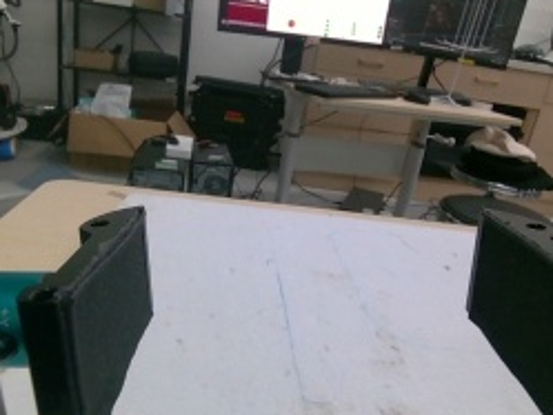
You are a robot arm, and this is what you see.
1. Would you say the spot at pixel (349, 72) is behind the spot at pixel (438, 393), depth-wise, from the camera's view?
Yep.
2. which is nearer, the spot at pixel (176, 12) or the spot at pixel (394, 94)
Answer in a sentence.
Of the spot at pixel (176, 12) and the spot at pixel (394, 94), the camera is closer to the spot at pixel (394, 94).
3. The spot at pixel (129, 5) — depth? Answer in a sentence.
From the lens, the spot at pixel (129, 5) is about 282cm away.
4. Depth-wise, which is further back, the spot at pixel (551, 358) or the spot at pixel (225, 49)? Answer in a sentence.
Comparing the spot at pixel (551, 358) with the spot at pixel (225, 49), the object at greater depth is the spot at pixel (225, 49).
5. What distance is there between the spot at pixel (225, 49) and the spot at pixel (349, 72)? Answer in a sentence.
The 3D distance between the spot at pixel (225, 49) and the spot at pixel (349, 72) comes to 90cm.
